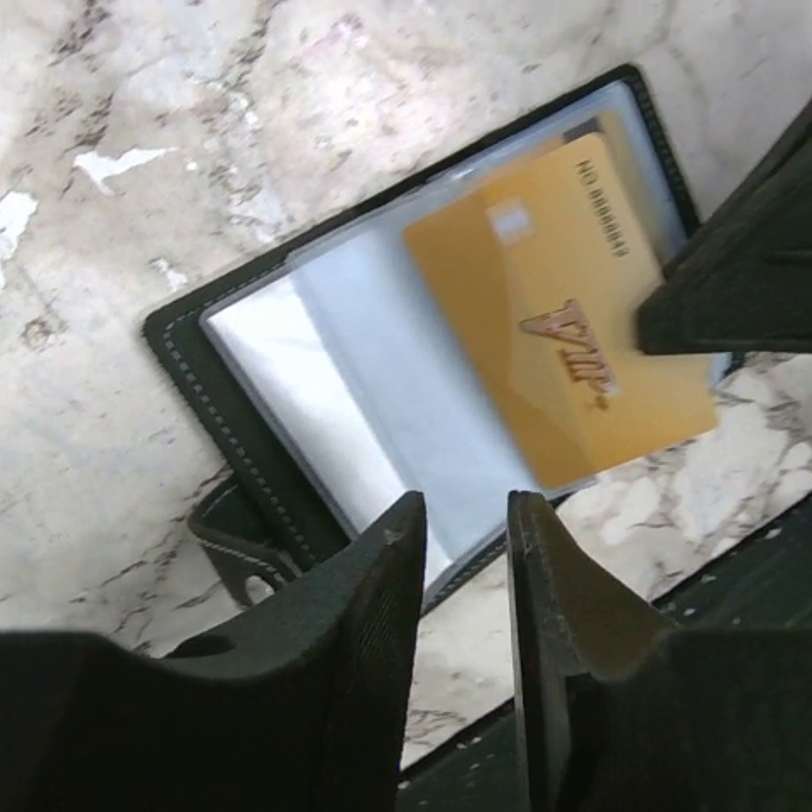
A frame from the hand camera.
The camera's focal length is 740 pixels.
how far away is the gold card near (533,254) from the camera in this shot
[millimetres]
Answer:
About 185 mm.
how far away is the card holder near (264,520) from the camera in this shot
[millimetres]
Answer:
About 179 mm.
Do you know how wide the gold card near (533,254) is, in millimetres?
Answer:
About 53 mm.
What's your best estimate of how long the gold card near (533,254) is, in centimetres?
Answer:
About 8.1 cm.
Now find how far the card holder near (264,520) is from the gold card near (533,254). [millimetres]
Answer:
About 93 mm.
